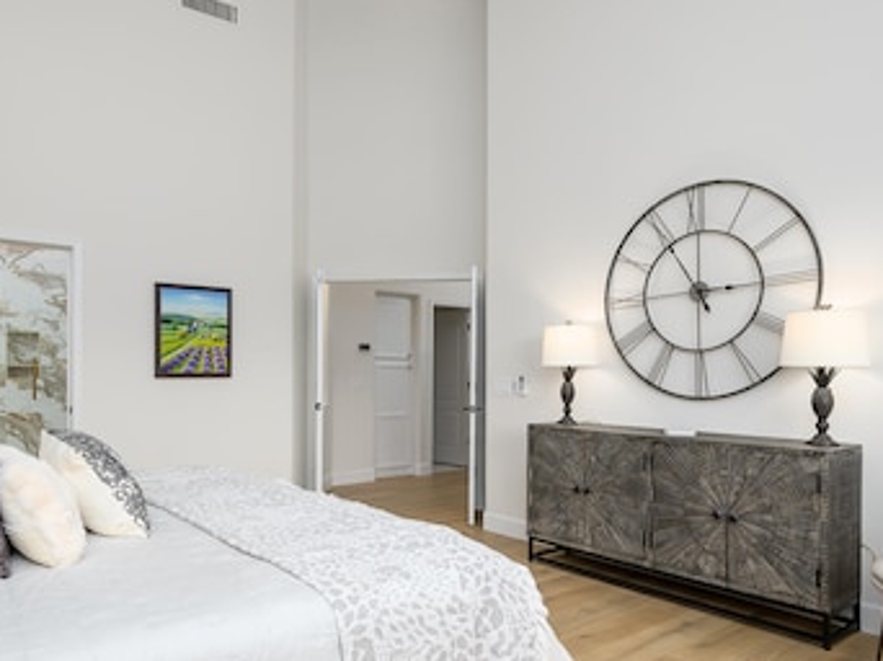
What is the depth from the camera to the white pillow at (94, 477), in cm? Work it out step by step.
Edges: (62, 429), (133, 537)
Actual size across the line of sight: about 35.4 cm
Size in pixels = sqrt((133 - 62)^2 + (537 - 429)^2) = 129 px
Focal length: about 690 px
Depth = focal length * actual size / size in pixels = 690 * 35.4 / 129 = 189.3 cm
